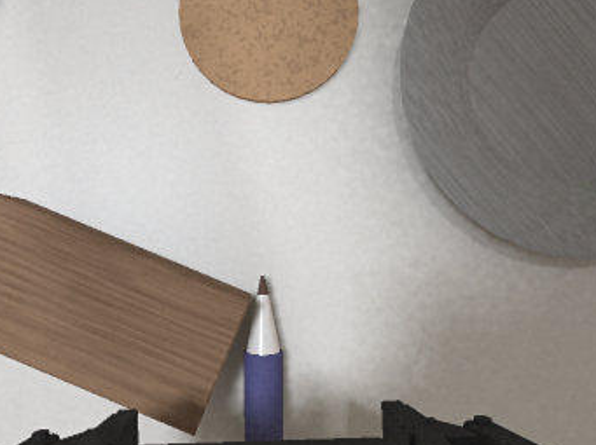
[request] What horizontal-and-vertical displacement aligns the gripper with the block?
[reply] 2.7 inches to the left, then 1.3 inches up.
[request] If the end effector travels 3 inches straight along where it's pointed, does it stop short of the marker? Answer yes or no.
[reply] No.
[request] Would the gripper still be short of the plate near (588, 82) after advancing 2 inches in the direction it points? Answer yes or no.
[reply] Yes.
